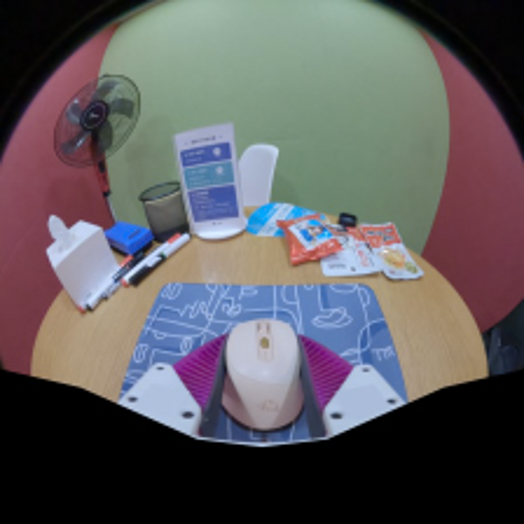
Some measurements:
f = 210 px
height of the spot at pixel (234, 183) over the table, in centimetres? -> about 10.1 cm
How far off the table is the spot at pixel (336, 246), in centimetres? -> about 2.2 cm
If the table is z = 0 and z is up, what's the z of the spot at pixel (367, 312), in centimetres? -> about 0.0 cm
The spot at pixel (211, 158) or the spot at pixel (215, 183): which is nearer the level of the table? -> the spot at pixel (215, 183)
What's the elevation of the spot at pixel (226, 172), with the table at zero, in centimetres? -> about 12.0 cm
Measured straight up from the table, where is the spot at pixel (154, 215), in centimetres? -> about 5.9 cm
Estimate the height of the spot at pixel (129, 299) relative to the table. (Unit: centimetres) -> about 0.0 cm
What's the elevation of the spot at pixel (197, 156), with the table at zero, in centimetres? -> about 15.4 cm
